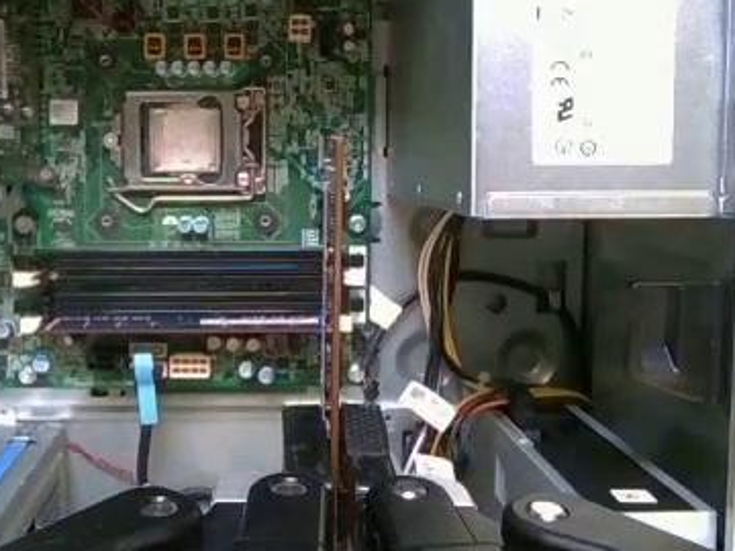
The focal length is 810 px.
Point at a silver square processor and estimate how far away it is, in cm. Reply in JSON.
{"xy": [180, 131], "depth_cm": 37.6}
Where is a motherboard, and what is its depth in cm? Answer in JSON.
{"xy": [105, 94], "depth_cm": 37.9}
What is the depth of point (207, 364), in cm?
37.8
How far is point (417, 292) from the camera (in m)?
0.393
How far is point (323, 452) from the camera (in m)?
0.147
